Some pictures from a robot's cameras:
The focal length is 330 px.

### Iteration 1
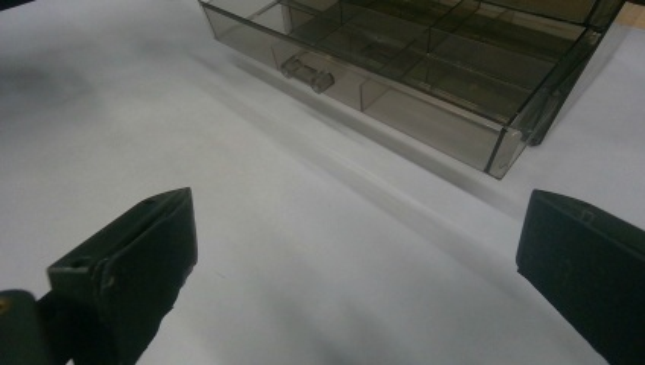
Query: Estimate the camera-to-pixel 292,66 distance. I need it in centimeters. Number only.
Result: 19.4
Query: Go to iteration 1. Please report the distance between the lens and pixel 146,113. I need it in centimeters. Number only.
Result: 25.6

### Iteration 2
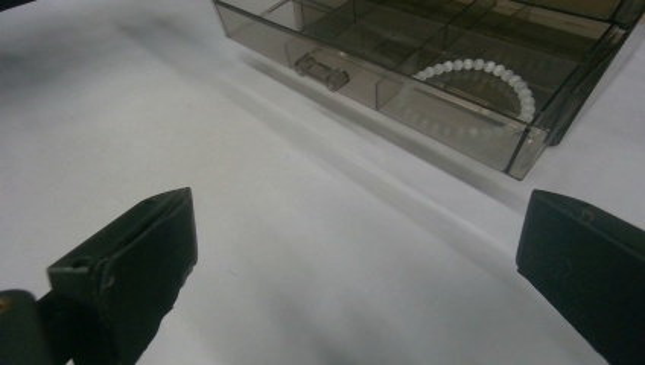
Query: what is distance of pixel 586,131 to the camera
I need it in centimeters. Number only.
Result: 20.0
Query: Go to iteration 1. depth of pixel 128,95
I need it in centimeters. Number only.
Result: 27.4

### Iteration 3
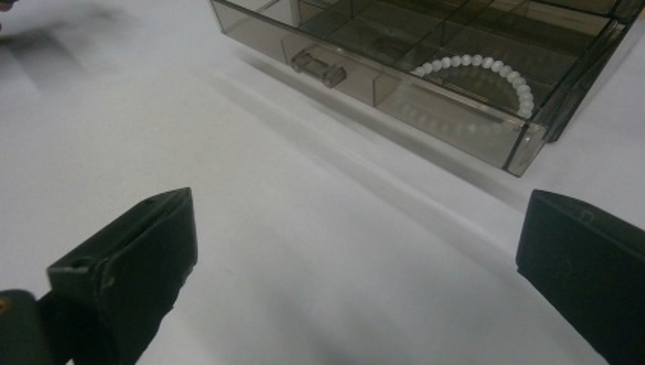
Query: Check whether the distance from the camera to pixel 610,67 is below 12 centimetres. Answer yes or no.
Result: No
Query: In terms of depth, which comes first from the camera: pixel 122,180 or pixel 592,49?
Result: pixel 592,49
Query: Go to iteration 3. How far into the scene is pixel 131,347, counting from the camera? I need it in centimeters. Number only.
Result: 6.2
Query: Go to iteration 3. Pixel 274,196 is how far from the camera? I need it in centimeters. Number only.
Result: 18.9
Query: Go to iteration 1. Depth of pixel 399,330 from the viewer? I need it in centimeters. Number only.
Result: 14.2
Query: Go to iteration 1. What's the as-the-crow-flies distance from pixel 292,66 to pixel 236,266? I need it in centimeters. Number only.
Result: 11.8
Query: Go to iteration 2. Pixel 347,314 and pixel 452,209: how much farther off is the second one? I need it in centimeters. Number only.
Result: 2.8
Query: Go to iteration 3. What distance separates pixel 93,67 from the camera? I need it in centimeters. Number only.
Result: 29.9
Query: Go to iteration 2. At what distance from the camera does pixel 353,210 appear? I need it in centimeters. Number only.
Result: 18.1
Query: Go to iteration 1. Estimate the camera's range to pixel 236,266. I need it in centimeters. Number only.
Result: 16.8
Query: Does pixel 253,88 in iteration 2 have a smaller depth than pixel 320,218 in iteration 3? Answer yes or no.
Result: No
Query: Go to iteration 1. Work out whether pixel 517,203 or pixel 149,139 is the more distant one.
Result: pixel 149,139
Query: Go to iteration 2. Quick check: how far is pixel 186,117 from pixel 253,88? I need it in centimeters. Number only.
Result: 5.6
